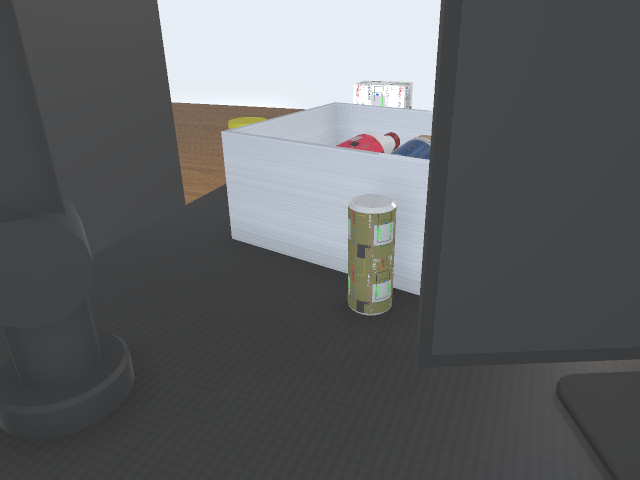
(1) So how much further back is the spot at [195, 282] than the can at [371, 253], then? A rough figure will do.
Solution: Roughly 12 cm.
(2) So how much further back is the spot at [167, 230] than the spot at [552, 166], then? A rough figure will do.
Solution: Roughly 54 cm.
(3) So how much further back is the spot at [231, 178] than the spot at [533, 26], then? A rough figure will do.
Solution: Roughly 49 cm.
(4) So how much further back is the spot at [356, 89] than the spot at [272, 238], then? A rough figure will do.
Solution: Roughly 190 cm.
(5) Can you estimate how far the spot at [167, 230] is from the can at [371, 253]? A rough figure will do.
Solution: Roughly 42 cm.
